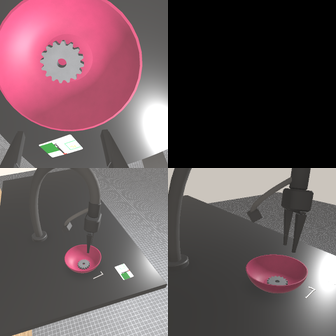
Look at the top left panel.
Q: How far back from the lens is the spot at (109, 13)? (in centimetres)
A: 14 cm
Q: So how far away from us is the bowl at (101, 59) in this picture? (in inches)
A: 8 in
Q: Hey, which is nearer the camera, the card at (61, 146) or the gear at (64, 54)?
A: the gear
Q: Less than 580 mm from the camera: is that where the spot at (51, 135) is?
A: yes
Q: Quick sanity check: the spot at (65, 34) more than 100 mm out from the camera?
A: yes
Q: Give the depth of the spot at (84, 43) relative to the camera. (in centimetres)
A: 19 cm
